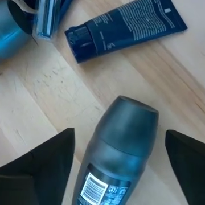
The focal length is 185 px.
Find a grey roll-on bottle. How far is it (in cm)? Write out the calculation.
Pixel: (121, 145)
Edges: (88, 145), (144, 169)
Size in the image = sqrt((144 - 88)^2 + (169 - 145)^2) = 61 px
True size: about 4.2 cm
Depth = focal length * true size / size in the image = 185 * 4.2 / 61 = 12.7 cm
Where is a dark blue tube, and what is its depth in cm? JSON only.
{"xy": [125, 28], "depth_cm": 15.2}
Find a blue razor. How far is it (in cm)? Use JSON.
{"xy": [48, 17], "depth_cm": 16.1}
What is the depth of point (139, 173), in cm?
12.6
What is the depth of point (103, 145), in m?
0.124
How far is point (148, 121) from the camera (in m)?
0.122
